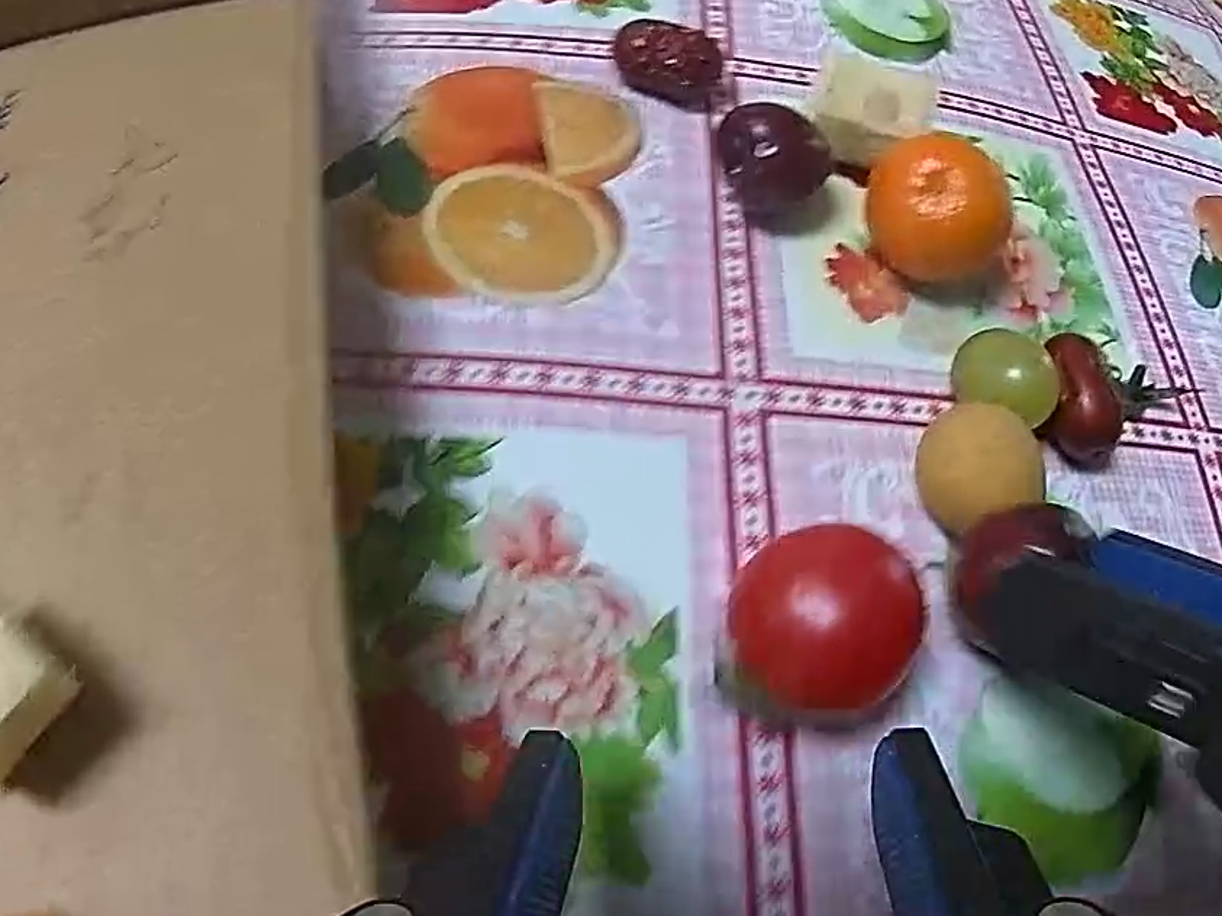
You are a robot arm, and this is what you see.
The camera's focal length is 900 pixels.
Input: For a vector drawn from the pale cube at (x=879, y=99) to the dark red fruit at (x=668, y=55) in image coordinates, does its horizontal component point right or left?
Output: Left
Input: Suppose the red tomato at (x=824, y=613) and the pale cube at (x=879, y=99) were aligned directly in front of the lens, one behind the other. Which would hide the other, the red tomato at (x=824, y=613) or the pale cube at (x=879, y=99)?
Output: The red tomato
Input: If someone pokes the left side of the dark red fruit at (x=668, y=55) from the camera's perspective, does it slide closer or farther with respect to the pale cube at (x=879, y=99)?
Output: Closer
